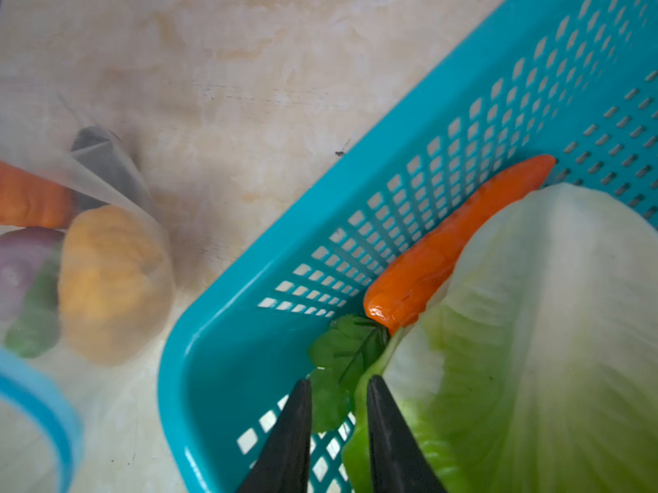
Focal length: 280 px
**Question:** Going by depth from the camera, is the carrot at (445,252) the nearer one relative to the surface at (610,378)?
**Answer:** No.

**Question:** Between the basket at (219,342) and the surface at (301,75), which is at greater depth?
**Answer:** surface at (301,75)

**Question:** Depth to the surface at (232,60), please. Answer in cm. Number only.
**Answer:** 25.7

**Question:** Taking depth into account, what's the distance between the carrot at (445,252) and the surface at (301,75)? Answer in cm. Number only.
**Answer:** 18.3

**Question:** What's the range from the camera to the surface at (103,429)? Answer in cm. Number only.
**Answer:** 25.4

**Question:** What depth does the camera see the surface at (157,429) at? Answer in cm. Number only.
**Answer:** 23.9

